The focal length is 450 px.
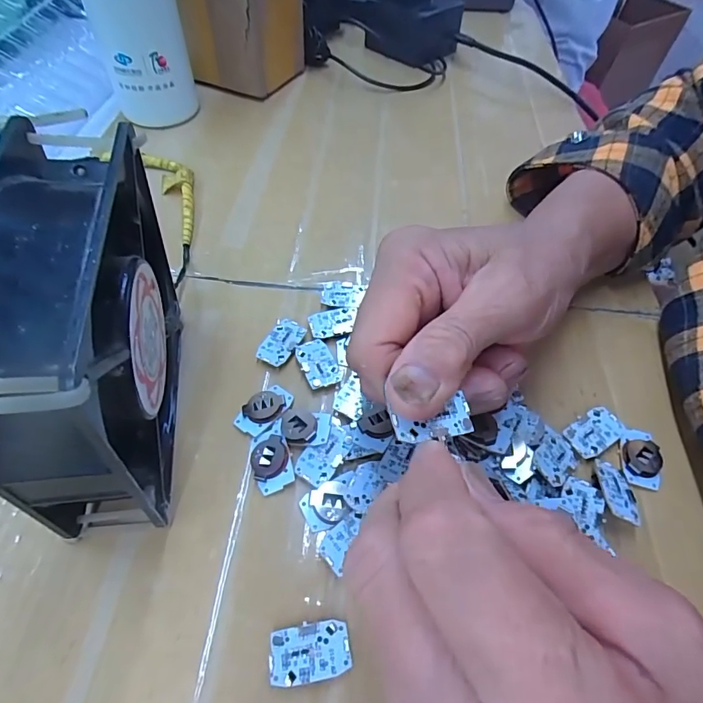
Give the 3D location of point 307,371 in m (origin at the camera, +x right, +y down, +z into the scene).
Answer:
(-0.023, 0.011, 0.237)

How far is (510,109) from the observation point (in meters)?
0.435

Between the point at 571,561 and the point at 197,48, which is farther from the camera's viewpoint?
the point at 197,48

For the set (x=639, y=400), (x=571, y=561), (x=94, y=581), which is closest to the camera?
(x=571, y=561)

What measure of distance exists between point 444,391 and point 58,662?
0.174 m

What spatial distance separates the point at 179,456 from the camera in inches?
8.46

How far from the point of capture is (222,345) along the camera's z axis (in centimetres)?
25.1

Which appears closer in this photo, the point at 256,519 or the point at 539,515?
the point at 539,515

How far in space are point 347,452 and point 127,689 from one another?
120 millimetres

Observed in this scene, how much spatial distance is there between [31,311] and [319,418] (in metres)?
0.130

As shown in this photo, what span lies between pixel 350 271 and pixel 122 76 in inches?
9.43

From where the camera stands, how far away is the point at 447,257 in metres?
0.174

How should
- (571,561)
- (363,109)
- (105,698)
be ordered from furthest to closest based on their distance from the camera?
(363,109)
(105,698)
(571,561)

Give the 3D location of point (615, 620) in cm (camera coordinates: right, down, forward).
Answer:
(6.2, 6.4, 10.5)

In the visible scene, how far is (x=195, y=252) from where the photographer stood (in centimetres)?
28.9

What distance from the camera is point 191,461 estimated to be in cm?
21.3

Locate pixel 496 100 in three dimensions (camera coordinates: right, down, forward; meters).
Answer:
(0.144, -0.250, 0.444)

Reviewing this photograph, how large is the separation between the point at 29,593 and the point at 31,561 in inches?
0.47

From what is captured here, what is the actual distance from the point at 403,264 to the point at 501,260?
0.037 m

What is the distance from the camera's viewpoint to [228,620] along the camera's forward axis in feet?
0.580

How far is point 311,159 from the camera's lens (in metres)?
0.362

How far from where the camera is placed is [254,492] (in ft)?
0.669

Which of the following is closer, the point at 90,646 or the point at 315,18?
the point at 90,646
